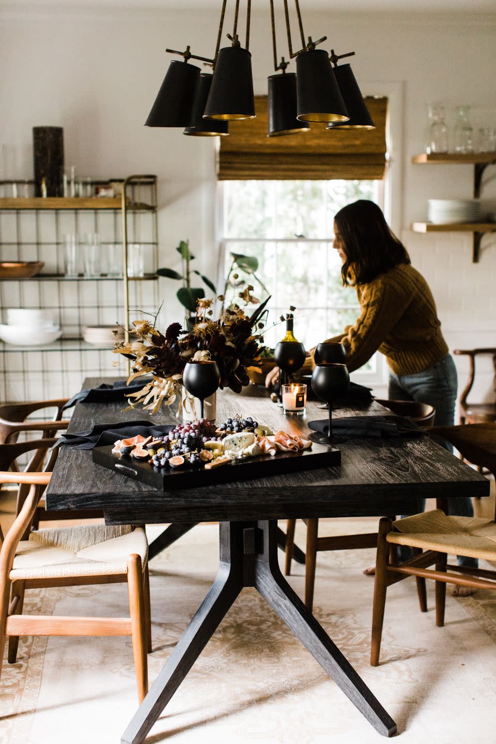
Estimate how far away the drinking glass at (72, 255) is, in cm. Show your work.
Edge pixels: (71, 233), (71, 277)
Physical span ≈ 25.9 cm
Apparent span = 277 - 233 = 44 px
Focal length ≈ 770 px
Depth = focal length × physical span / apparent span = 770 × 25.9 / 44 = 453.2 cm
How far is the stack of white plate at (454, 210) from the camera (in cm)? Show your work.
Edge pixels: (427, 212), (480, 211)
Physical span ≈ 32.7 cm
Apparent span = √((480 - 427)² + (212 - 211)²) = 53 px
Depth = focal length × physical span / apparent span = 770 × 32.7 / 53 = 475.1 cm
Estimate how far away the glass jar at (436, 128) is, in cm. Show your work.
Edge pixels: (436, 102), (436, 153)
Physical span ≈ 30.6 cm
Apparent span = 153 - 102 = 51 px
Depth = focal length × physical span / apparent span = 770 × 30.6 / 51 = 462.0 cm
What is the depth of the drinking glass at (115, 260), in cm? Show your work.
Edge pixels: (114, 244), (114, 277)
Physical span ≈ 20.3 cm
Apparent span = 277 - 244 = 33 px
Depth = focal length × physical span / apparent span = 770 × 20.3 / 33 = 473.7 cm
